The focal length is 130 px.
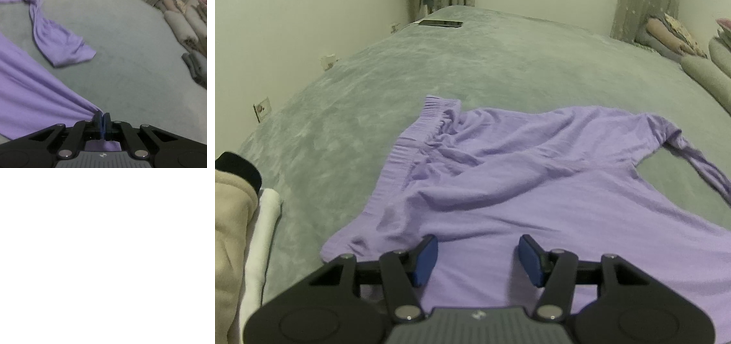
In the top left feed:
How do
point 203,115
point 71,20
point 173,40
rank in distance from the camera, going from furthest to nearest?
point 173,40
point 203,115
point 71,20

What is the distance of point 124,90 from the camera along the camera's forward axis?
0.225 meters

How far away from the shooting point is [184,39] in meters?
0.686

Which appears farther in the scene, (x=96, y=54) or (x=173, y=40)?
(x=173, y=40)

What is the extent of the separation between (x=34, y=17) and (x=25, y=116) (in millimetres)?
209

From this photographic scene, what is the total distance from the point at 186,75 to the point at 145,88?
0.310m

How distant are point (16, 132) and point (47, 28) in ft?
0.651

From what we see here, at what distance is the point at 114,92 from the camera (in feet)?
0.689

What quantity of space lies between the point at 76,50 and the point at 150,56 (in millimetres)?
229

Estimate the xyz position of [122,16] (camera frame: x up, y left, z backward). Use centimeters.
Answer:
(26.4, -7.4, -45.6)

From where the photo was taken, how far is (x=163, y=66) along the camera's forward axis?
1.195ft

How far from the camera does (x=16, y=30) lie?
0.185 m

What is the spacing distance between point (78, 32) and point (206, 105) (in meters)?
0.523

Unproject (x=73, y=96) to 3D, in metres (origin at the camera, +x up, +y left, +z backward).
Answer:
(-0.015, 0.037, -0.154)

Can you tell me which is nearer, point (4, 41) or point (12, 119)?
point (12, 119)

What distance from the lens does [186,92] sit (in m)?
0.351

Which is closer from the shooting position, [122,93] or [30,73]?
[30,73]

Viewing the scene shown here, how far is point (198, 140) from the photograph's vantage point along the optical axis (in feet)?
0.827

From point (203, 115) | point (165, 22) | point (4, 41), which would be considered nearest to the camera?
point (4, 41)

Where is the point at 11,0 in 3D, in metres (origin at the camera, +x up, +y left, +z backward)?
(0.228, 0.250, -0.230)

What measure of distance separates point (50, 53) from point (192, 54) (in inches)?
24.13

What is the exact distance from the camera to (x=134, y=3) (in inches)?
30.95

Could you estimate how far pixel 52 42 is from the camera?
0.206 meters
